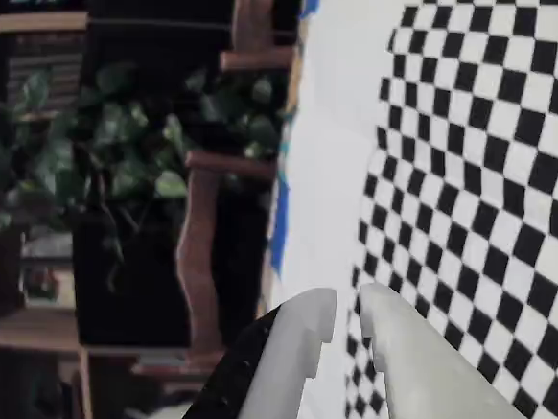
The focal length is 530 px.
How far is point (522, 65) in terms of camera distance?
0.25 metres

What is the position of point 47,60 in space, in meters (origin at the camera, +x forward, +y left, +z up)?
(1.087, 0.562, 0.352)

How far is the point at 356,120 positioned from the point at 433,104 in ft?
0.40

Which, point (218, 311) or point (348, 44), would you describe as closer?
point (348, 44)

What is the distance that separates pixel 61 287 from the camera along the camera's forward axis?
1185mm

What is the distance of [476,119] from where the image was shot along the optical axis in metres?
0.28

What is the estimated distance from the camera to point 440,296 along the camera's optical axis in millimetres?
321

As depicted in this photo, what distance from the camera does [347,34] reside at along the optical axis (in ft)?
1.52

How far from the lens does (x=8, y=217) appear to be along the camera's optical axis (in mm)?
927

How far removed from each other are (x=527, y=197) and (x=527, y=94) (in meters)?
0.06

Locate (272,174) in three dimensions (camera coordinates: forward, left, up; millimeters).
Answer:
(872, 10, 59)

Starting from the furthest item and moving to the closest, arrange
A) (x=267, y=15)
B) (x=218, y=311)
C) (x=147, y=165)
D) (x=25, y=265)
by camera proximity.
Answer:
(x=25, y=265) > (x=147, y=165) > (x=218, y=311) > (x=267, y=15)

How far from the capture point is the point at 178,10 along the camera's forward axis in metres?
1.01

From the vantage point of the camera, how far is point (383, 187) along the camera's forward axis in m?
0.40

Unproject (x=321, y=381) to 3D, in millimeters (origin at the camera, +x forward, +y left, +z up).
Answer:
(505, -41, -173)

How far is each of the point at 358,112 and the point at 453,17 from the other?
14.7 centimetres

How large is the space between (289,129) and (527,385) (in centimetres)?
43.3

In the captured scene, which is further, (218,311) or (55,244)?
(55,244)

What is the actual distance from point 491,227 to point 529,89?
81 mm

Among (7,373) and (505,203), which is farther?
(7,373)

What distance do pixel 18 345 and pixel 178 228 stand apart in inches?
24.17

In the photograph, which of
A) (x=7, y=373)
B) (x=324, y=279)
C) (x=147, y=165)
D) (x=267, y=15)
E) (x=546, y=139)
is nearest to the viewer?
(x=546, y=139)

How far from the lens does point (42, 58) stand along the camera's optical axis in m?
1.08
